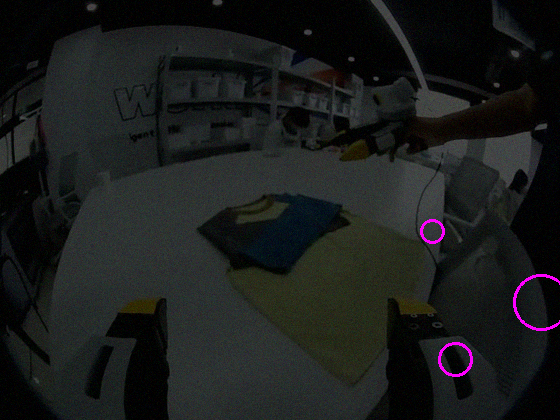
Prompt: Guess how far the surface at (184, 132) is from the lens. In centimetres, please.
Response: roughly 206 centimeters

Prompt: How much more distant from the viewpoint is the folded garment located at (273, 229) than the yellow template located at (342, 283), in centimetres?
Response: roughly 13 centimeters

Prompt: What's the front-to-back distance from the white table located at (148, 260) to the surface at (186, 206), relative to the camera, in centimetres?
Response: roughly 20 centimeters

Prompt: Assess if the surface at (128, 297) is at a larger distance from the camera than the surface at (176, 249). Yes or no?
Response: no

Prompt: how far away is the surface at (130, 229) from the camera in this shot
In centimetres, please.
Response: roughly 37 centimeters

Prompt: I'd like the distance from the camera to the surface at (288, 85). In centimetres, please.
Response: roughly 328 centimeters

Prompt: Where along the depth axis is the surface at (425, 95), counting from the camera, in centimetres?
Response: roughly 365 centimeters

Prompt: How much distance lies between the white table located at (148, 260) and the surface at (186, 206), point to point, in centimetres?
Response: roughly 23 centimeters

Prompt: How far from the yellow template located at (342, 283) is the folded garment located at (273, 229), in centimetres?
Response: roughly 18 centimeters

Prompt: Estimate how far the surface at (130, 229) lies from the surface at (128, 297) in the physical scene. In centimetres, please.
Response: roughly 23 centimeters

